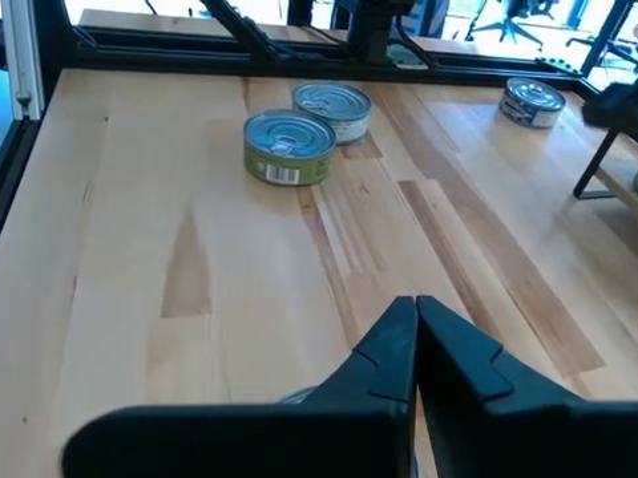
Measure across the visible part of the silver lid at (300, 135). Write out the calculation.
Actual size ≈ 8.2 cm
Opposite edges: (245, 125), (334, 142)
Size in the image = √((334 − 245)² + (142 − 125)²) = 91 px
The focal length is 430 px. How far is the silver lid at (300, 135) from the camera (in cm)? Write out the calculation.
Distance = focal length × actual size ÷ size in the image = 430 × 8.2 ÷ 91 = 38.7 cm
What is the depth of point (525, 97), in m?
0.58
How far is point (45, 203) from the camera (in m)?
0.32
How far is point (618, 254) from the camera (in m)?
0.42
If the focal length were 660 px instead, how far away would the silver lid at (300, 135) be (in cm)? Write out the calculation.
Distance = focal length × actual size ÷ size in the image = 660 × 8.2 ÷ 91 = 59.5 cm
